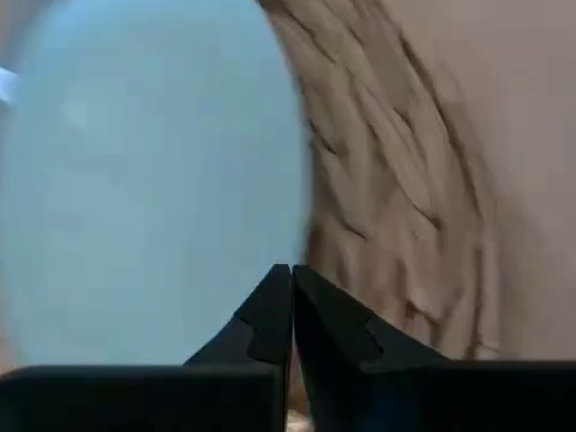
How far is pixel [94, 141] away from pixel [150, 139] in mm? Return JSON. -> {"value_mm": 47}
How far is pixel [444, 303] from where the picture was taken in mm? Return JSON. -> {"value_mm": 133}
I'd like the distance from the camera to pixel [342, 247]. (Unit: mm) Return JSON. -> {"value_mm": 150}
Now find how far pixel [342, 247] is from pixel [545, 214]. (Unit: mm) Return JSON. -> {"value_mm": 65}
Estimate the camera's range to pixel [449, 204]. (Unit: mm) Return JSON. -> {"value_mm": 134}
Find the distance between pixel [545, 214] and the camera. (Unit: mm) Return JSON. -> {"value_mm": 129}
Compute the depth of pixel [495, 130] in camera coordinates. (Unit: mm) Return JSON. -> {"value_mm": 136}
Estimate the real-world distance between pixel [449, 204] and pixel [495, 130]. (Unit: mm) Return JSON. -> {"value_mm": 30}
